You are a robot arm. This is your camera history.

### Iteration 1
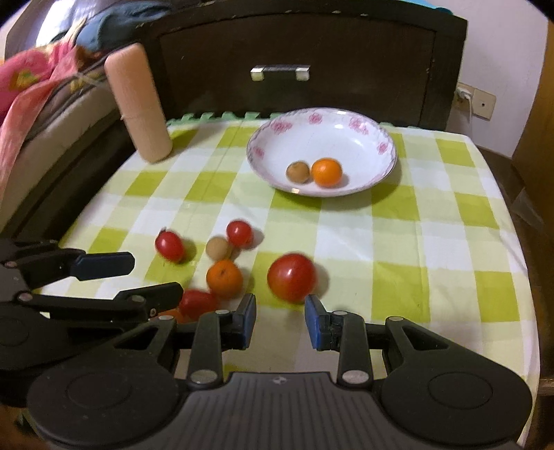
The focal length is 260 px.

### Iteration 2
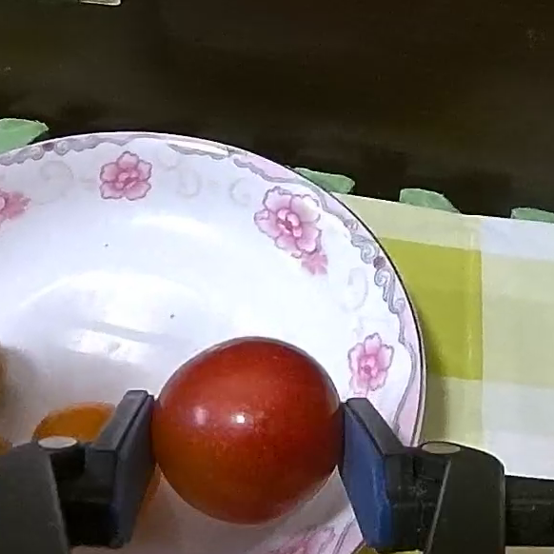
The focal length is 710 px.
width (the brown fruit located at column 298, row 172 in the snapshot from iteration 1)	27 mm
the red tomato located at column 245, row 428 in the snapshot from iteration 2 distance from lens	123 mm
